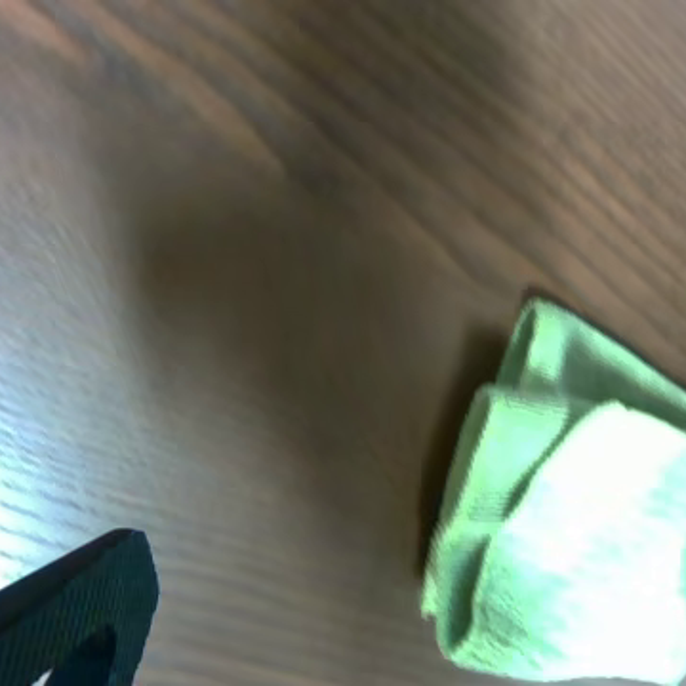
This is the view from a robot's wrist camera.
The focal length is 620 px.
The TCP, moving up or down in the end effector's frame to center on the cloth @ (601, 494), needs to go 7.5cm down.
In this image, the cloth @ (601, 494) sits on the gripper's right.
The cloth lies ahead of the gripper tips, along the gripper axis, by 10.7cm.
